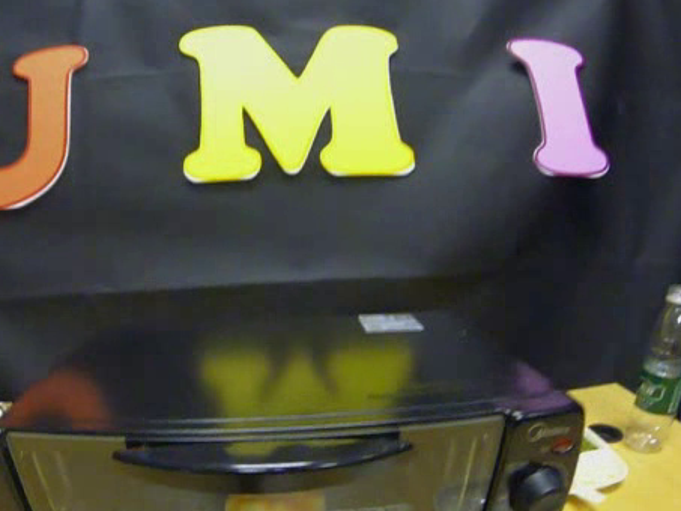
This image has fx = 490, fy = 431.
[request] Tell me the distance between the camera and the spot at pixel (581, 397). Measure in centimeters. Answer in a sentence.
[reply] Its depth is about 58.6 cm.
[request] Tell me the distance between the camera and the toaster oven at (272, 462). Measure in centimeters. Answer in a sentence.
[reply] Its depth is about 16.9 cm.
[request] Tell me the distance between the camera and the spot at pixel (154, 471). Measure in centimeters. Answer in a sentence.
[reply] Its depth is about 16.7 cm.
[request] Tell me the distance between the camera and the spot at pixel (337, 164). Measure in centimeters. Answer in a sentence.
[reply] Its depth is about 63.9 cm.
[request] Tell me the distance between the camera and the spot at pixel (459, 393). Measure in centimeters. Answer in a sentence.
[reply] Its depth is about 22.5 cm.
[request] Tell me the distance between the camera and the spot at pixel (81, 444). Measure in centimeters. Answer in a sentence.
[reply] Its depth is about 17.3 cm.
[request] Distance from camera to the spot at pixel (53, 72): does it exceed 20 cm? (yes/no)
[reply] Yes.
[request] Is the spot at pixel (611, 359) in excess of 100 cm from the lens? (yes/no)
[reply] No.
